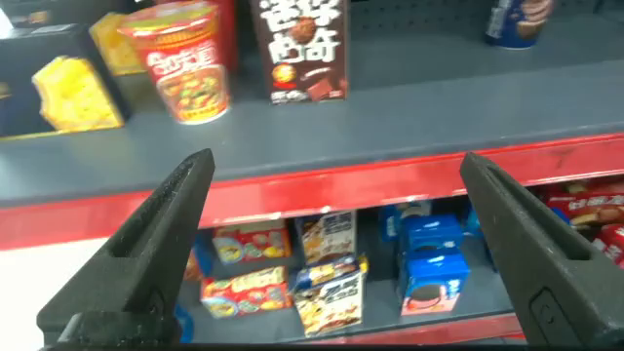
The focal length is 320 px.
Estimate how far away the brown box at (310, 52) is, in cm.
32.4
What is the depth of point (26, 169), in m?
0.317
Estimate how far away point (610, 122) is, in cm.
31.0
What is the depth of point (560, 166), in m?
0.312
